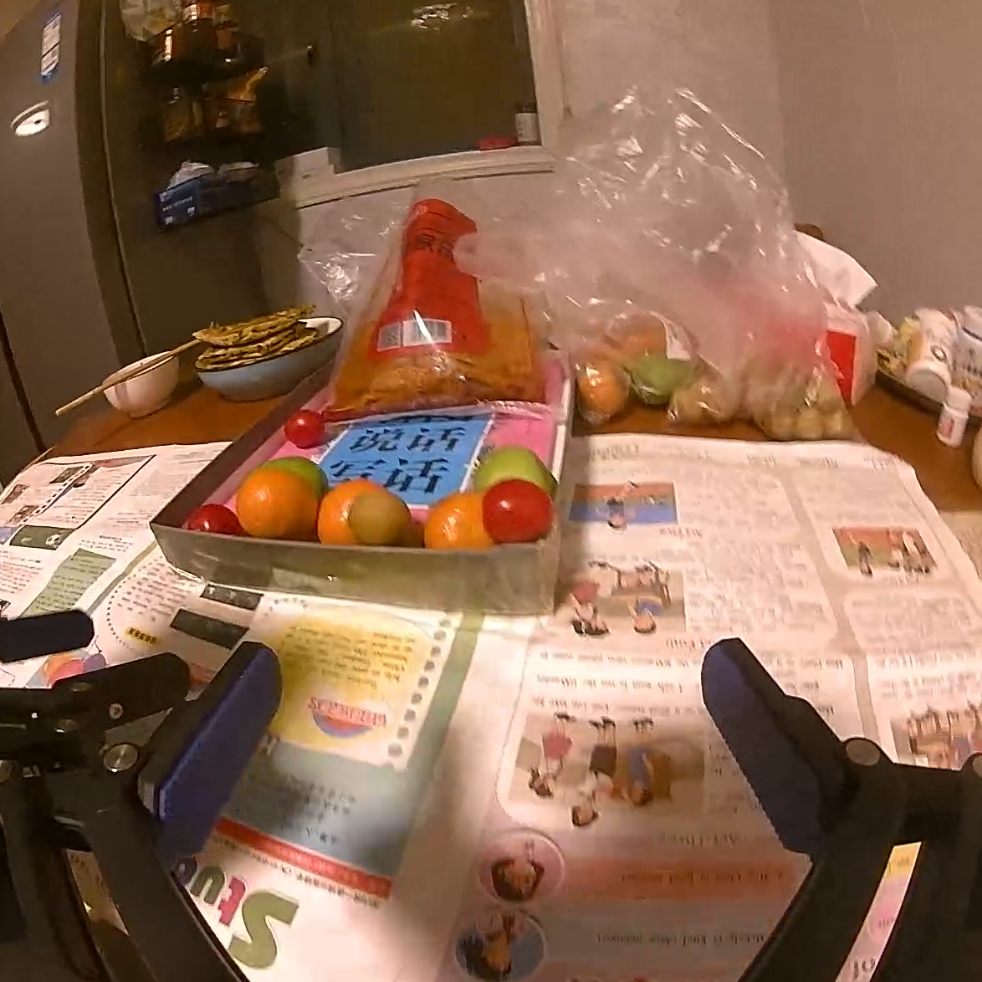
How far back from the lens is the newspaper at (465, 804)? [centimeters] About 15.3 centimeters.
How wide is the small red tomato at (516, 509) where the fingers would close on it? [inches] About 1.1 inches.
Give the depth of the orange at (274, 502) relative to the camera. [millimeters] About 222 millimeters.
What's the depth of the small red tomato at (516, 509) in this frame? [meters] About 0.199 meters.
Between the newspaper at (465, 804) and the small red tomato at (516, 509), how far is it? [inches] About 4.4 inches.
